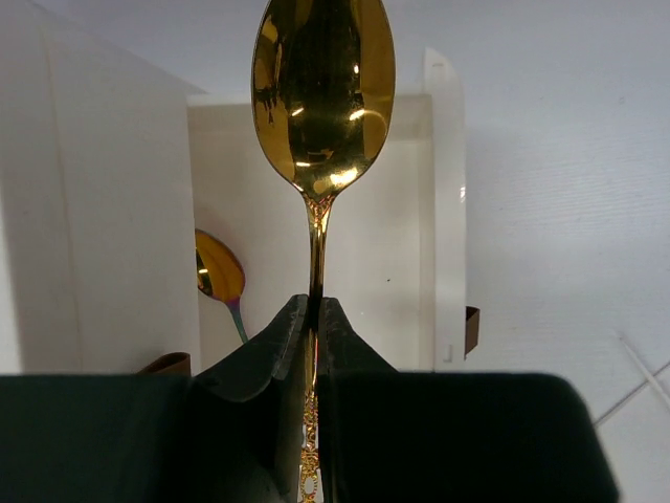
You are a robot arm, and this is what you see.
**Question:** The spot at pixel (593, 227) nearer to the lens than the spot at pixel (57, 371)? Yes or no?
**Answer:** no

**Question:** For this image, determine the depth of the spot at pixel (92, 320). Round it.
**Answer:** 5 inches

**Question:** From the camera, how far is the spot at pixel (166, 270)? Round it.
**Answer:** 7 inches

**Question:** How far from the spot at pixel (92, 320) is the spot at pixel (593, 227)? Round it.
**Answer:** 13 inches

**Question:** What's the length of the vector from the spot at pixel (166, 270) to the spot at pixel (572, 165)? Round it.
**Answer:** 11 inches

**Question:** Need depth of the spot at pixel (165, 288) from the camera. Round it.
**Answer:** 7 inches

